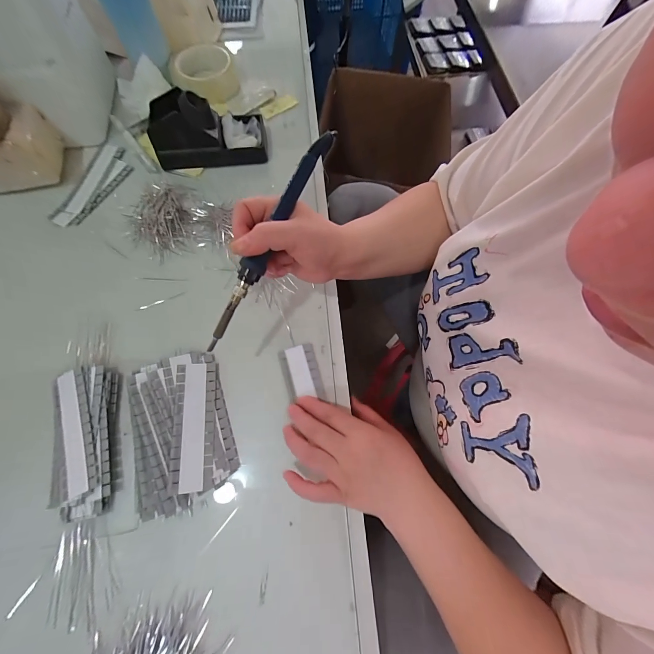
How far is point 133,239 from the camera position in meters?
0.401

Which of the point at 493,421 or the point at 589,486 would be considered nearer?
the point at 589,486

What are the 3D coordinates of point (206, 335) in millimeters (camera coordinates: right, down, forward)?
(-145, 10, 363)

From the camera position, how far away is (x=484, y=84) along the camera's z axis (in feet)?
4.056

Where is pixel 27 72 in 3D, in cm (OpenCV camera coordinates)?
(-36.8, -31.3, 37.2)

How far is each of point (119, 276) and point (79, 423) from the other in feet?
0.594

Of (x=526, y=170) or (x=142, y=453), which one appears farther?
(x=142, y=453)

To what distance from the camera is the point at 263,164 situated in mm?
453

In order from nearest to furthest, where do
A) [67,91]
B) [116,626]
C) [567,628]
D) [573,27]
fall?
[567,628]
[116,626]
[67,91]
[573,27]

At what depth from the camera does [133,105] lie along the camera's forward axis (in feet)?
1.558

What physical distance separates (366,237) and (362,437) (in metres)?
0.196

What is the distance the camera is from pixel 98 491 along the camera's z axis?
0.948 feet

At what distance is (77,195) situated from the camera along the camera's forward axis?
435 mm

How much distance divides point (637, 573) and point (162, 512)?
0.342m

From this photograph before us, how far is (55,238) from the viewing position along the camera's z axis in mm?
407

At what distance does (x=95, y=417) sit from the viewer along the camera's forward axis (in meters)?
0.312

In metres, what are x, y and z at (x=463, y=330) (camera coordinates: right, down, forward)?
(0.121, 0.003, 0.268)

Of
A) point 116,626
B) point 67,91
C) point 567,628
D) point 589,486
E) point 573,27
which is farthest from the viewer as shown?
point 573,27

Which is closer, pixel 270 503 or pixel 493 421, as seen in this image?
pixel 493 421

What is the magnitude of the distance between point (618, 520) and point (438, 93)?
1196mm

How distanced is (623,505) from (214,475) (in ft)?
1.016

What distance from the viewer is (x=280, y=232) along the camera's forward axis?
0.246m

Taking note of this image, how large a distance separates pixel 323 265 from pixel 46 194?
43.4 centimetres
